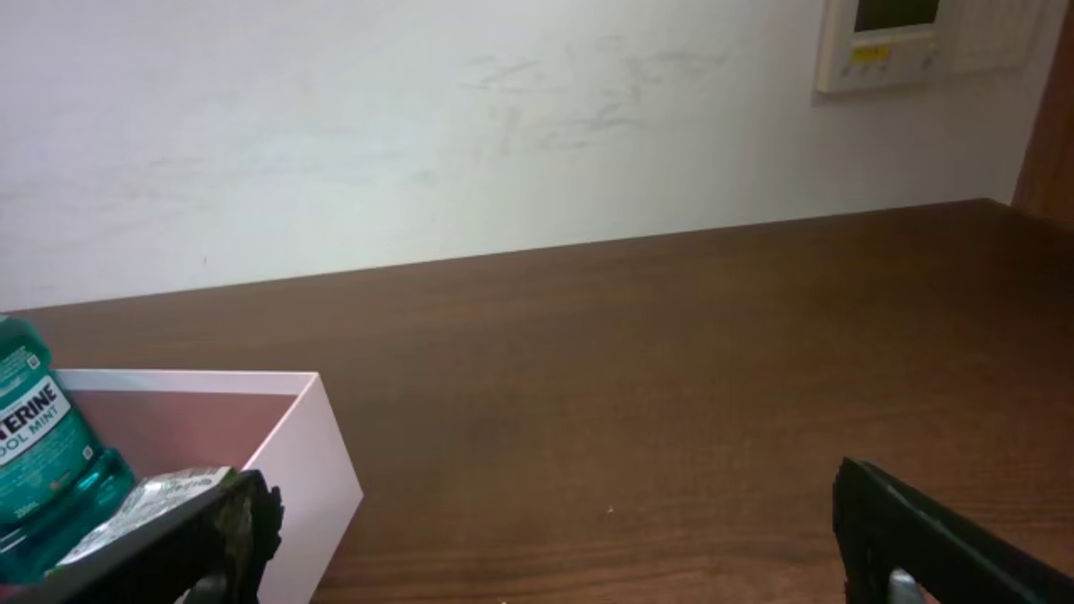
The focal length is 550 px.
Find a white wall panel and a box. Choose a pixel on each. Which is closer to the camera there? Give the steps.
White wall panel: at (907, 39), depth ≈ 53.3 cm
Box: at (312, 472), depth ≈ 27.5 cm
Compare the depths: 27.5 < 53.3
Answer: box
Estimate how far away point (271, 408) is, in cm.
29.4
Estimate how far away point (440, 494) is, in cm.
32.3
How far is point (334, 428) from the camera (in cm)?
29.9
